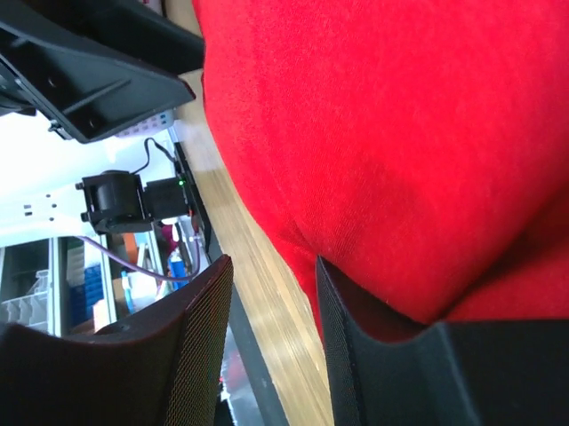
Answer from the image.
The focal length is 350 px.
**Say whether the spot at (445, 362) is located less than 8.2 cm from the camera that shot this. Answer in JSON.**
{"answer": true}

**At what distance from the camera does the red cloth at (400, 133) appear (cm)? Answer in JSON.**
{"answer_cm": 9.4}

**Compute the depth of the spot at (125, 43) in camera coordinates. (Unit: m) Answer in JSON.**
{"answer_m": 0.228}

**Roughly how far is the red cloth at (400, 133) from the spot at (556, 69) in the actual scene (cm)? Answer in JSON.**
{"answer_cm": 3.7}

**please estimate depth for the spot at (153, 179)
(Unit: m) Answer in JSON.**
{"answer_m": 0.517}

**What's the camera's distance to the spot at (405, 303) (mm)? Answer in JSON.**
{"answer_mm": 107}

